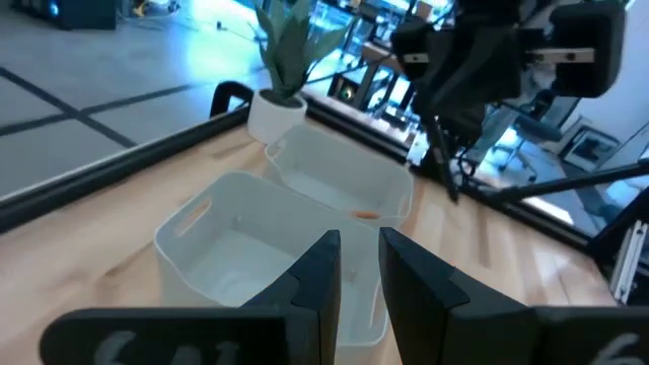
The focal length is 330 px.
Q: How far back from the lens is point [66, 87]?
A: Seen from the camera, point [66, 87] lies at a depth of 197.0 cm.
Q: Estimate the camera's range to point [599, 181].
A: Point [599, 181] sits 59.0 cm from the camera.
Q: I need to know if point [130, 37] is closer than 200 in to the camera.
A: yep
